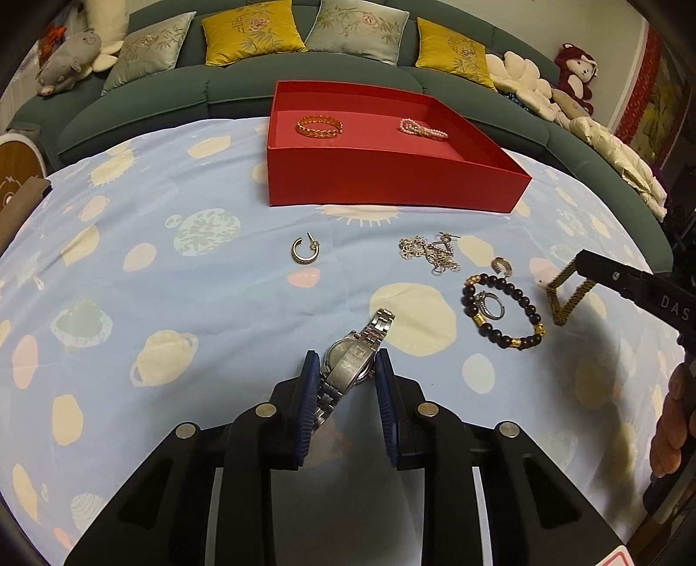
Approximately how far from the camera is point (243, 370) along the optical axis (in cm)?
12.2

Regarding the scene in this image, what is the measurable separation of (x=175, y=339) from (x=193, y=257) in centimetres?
6.0

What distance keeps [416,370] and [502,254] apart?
0.451 feet

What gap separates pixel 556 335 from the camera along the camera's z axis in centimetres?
16.2

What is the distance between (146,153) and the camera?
22.6cm

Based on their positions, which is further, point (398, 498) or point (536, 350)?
point (536, 350)

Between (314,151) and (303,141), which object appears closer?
(314,151)

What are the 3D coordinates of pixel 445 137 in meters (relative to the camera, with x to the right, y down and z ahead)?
(0.135, -0.219, 0.318)

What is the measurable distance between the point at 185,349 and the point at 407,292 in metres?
0.133

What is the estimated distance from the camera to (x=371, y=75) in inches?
26.50

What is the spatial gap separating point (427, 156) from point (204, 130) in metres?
0.280

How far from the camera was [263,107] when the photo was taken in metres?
0.650

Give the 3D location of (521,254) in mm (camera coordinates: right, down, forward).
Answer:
(156, -35, 208)

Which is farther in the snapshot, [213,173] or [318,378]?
[213,173]

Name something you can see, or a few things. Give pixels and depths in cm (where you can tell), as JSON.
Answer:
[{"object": "silver watch", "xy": [351, 357], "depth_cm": 12.3}, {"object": "dark bead bracelet", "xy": [500, 307]}, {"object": "hoop earring", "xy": [305, 250]}, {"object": "blue planet-print cloth", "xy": [183, 279], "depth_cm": 14.6}, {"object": "gold chain bracelet", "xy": [320, 126]}, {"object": "red tray", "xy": [392, 172], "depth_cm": 18.2}]

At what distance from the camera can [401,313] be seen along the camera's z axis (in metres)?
0.154

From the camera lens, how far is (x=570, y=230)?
26.4 cm

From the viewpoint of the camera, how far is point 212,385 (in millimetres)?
114
